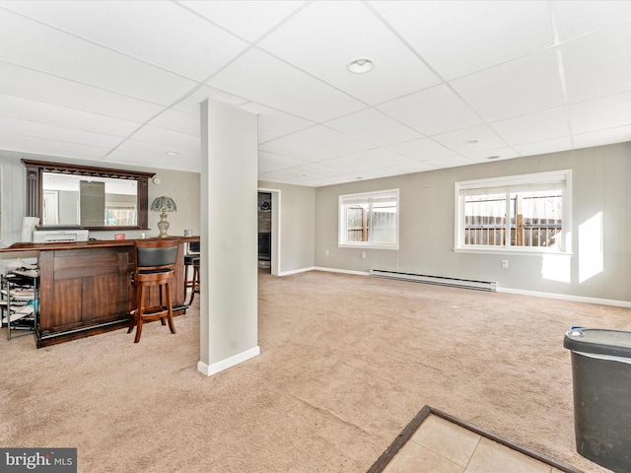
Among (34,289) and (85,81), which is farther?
(34,289)

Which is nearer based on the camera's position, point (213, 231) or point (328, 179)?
point (213, 231)

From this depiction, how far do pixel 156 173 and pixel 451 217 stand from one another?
18.4 ft

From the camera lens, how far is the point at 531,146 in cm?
417

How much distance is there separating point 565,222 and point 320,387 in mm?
4738

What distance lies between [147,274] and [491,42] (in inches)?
139

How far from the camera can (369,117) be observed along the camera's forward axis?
2951mm

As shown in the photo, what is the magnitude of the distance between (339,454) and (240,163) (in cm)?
221

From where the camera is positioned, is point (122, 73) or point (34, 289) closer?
point (122, 73)

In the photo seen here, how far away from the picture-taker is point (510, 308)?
4.18 metres

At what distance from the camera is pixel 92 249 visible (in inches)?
129

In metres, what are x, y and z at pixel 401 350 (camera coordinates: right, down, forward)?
(0.84, 1.11, 2.86)

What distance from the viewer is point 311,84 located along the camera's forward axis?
224 cm

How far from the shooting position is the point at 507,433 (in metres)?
1.72

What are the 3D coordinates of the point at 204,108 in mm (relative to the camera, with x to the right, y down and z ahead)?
(-932, -1073, 2473)

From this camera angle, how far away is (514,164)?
498 cm

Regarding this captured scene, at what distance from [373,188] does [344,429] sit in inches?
227

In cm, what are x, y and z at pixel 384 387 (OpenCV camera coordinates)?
(51, 114, 221)

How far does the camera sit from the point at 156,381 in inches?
90.4

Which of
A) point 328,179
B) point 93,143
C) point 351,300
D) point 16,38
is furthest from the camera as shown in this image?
point 328,179

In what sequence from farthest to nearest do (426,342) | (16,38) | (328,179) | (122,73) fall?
(328,179) → (426,342) → (122,73) → (16,38)

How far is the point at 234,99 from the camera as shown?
2.47 m

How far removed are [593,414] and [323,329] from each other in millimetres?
2373
